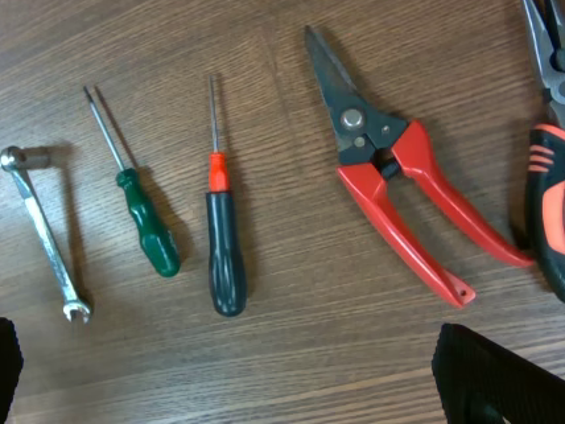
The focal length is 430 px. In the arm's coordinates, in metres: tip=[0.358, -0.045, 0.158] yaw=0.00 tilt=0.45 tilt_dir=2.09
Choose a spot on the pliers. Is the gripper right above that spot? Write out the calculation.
Pliers: at (371, 132)
Where the gripper would land: (293, 232)
Gap right in the image ≈ 0.043 m
Gap up in the image ≈ 0.059 m
Image right, in the arm's axes = (cos(yaw), sin(yaw)) = (cos(0.00), sin(0.00)) = (1.000, 0.000)
Image up, in the arm's axes = (-sin(yaw), cos(yaw)) = (0.000, 1.000)
Move = gap right · image right + gap up · image up = 0.043 · (1.000, 0.000) + 0.059 · (0.000, 1.000) = (0.043, 0.059) m
Goal = tip + move = (0.358, -0.045) + (0.043, 0.059) = (0.401, 0.014) m
Distance to move = √(0.043² + 0.059²) = 0.073 m
Lined up (within 0.02 m)? 0.073 ≥ 0.02, so no
